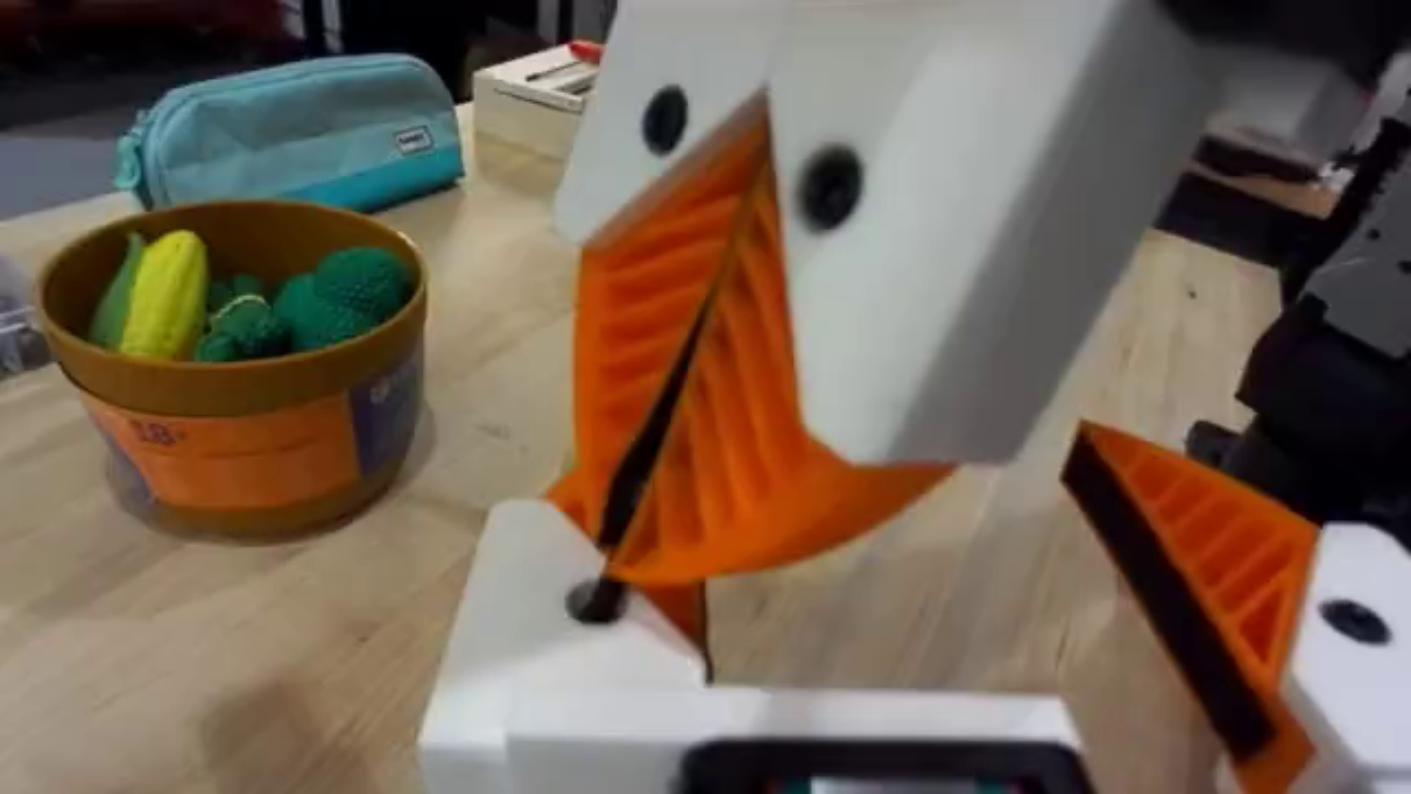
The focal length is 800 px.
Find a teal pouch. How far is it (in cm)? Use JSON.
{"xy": [298, 122], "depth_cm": 52.1}
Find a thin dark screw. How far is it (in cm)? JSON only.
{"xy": [658, 444], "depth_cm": 16.0}
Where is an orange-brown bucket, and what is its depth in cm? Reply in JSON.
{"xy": [232, 428], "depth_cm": 29.8}
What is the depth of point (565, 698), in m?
0.097
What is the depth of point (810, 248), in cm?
11.6
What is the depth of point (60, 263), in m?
0.315
